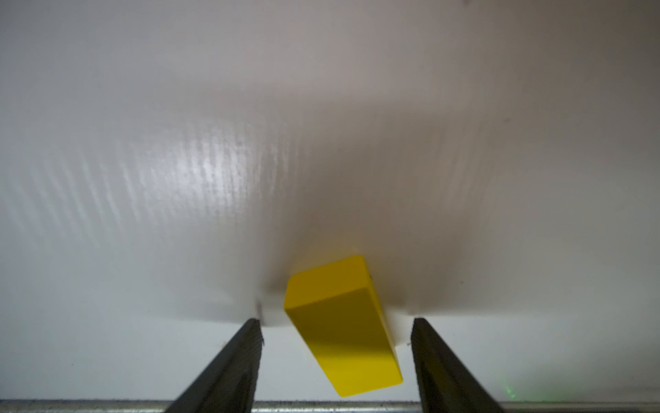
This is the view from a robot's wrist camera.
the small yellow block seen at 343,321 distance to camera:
8.3 centimeters.
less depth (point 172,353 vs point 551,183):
Point 551,183.
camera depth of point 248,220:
8.1 centimeters.
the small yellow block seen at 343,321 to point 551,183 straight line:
8.7 centimeters.
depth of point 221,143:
6.7 centimeters.
